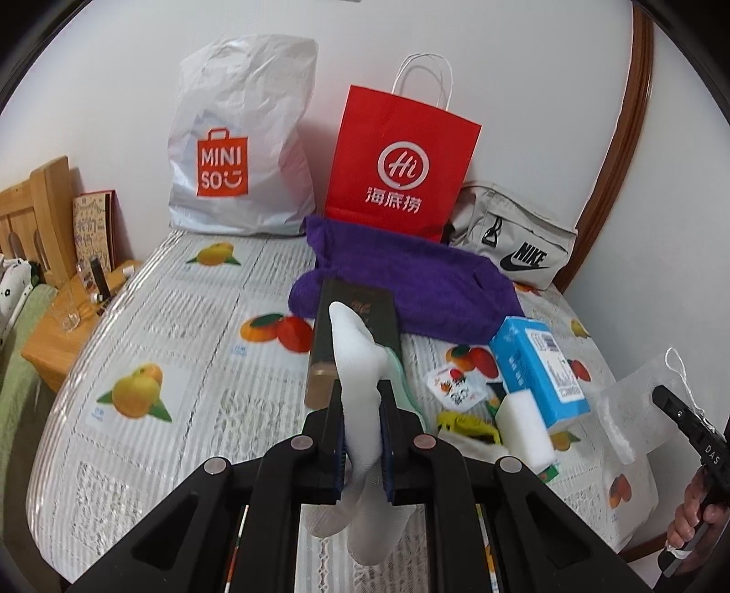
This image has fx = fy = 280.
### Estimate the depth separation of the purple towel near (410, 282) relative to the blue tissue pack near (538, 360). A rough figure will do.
Roughly 0.15 m.

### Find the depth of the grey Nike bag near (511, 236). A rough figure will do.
Roughly 0.49 m.

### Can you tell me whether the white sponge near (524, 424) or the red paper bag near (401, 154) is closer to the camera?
The white sponge.

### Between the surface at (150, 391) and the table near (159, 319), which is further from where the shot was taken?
The table near (159, 319).

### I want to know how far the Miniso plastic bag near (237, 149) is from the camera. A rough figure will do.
Roughly 0.30 m.

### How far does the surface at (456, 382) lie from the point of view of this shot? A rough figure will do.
Roughly 0.30 m.

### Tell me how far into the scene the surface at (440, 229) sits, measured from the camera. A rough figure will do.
Roughly 0.50 m.

